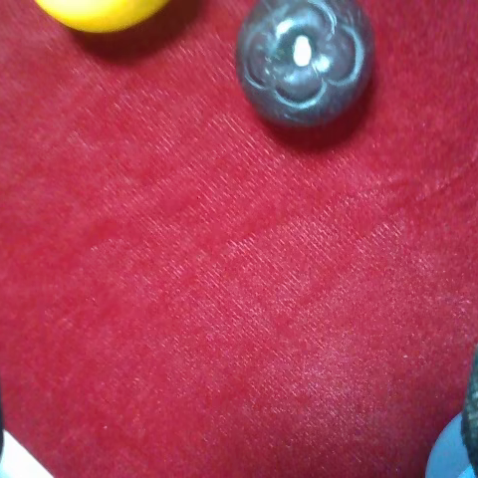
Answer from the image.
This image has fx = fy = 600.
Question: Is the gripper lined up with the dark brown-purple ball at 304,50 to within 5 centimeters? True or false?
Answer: False

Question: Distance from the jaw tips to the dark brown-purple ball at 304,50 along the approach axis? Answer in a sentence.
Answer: In the gripper's forward direction, the gap from the tips to the dark brown-purple ball at 304,50 measures 0.150 meters.

